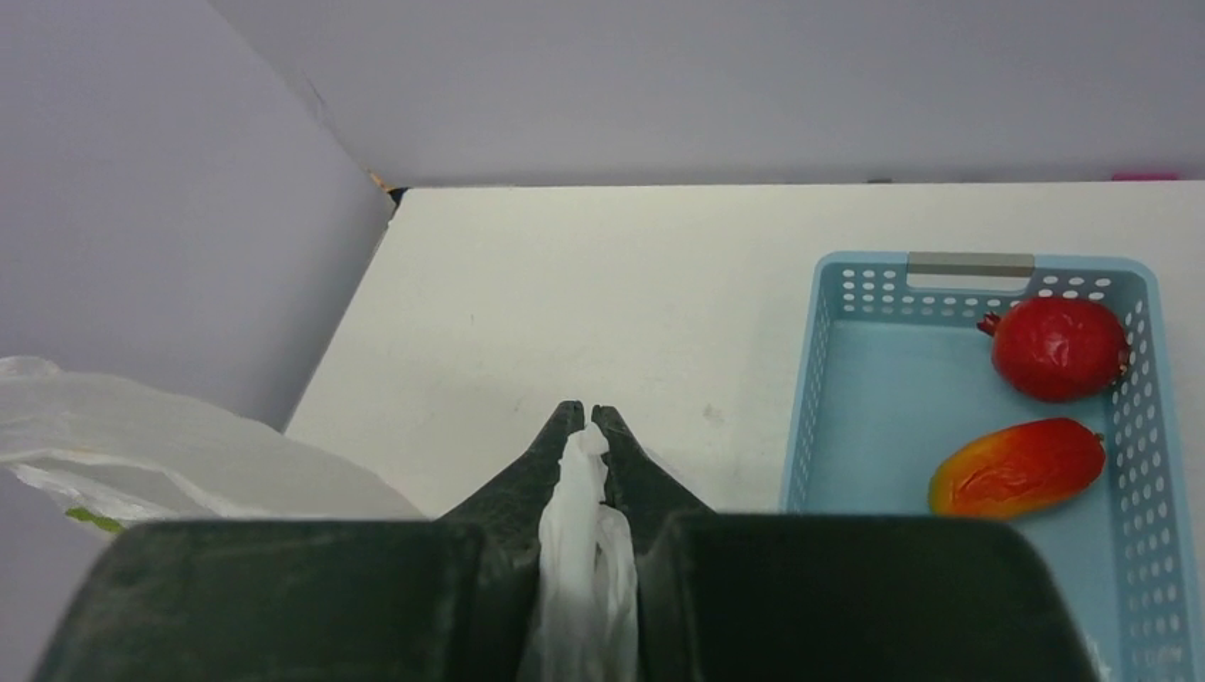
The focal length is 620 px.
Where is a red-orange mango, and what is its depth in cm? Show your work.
Position in the image: (1016, 468)
Opposite edges: (1002, 430), (1027, 513)
Size in the image = √((1027 − 1002)² + (513 − 430)²) = 87 px
Real size ≈ 5.4 cm
Distance = focal length × real size ÷ size in the image = 620 × 5.4 ÷ 87 = 38.5 cm
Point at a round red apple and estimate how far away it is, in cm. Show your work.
Position in the image: (1059, 347)
Opposite edges: (1038, 296), (1079, 399)
Size in the image = √((1079 − 1038)² + (399 − 296)²) = 111 px
Real size ≈ 7.3 cm
Distance = focal length × real size ÷ size in the image = 620 × 7.3 ÷ 111 = 40.8 cm
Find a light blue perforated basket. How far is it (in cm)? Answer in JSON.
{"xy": [853, 412], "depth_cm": 49.4}
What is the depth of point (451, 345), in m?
0.69
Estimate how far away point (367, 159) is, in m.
0.84
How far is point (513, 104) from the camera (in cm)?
66.5
